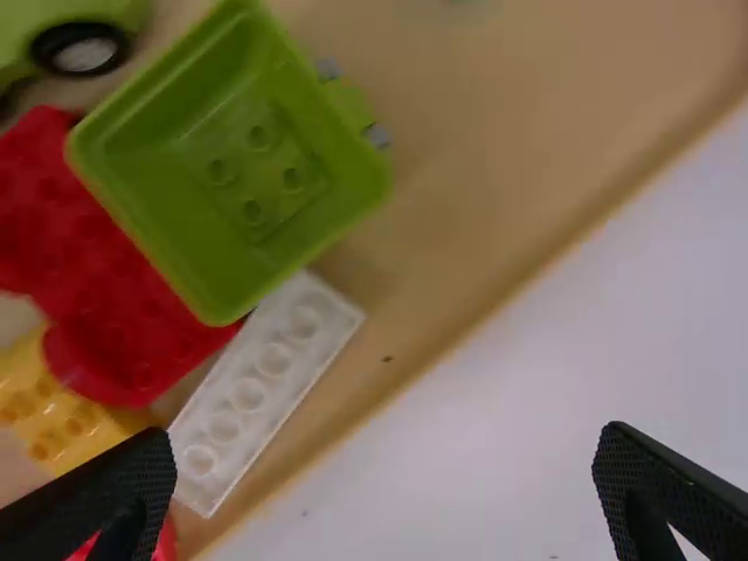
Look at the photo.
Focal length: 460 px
From the viewpoint of this photo, the red block at (130, 304) is 15 centimetres away.
In the wrist camera image, the vertical offset of the open green block at (235, 175) from the gripper's pointing line is 4 centimetres up.
In the gripper's forward direction, the gap from the tips to the yellow block at (47, 414) measures 5 centimetres.
The left/right gap between the gripper fingers and the red block at (130, 304) measures 8 centimetres left.
Measured at the fingertips, my distance to the long white block at (263, 379) is 8 centimetres.
The open green block at (235, 175) lies at roughly 14 centimetres from the camera.
The lateral offset of the open green block at (235, 175) from the gripper fingertips is 5 centimetres left.
